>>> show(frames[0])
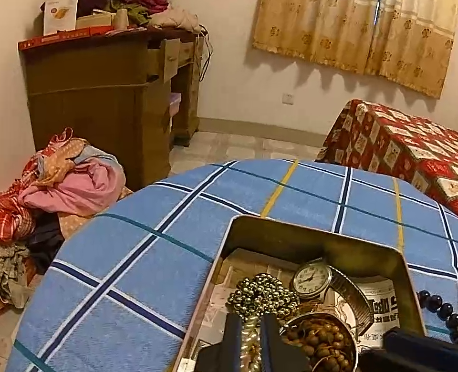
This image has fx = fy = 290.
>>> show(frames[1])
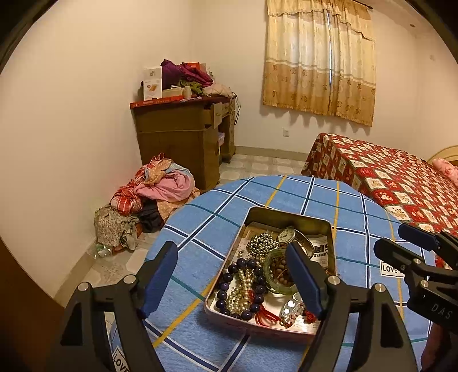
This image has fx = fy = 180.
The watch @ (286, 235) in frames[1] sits 28.6 centimeters from the camera.
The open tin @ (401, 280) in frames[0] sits 19.6 centimeters from the camera.
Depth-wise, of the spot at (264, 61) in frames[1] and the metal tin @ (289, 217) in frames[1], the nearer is the metal tin @ (289, 217) in frames[1].
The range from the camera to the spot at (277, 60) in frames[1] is 152.1 centimeters.
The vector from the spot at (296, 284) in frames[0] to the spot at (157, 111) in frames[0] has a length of 111.5 centimeters.
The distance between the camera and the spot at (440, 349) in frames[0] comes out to 9.6 centimeters.
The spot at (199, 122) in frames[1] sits 106.7 centimeters from the camera.
